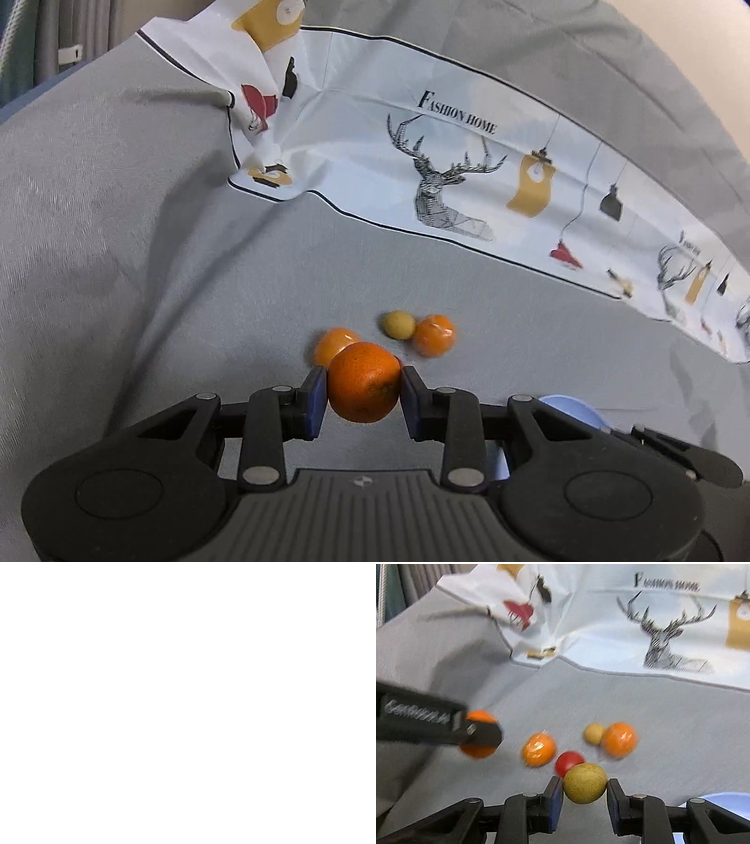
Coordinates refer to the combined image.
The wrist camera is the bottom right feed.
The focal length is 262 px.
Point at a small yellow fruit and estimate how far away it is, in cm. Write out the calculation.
Location: (594, 733)
Endpoints: (590, 744), (596, 723)
Apparent span = sqrt((596 - 590)^2 + (744 - 723)^2) = 22 px
Real span: about 2.6 cm
Distance = focal length * real span / apparent span = 262 * 2.6 / 22 = 31.0 cm
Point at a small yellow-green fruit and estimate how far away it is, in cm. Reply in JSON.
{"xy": [584, 784], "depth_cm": 13.7}
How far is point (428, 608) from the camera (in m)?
0.31
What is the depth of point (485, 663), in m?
0.40
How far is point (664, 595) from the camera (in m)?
0.44
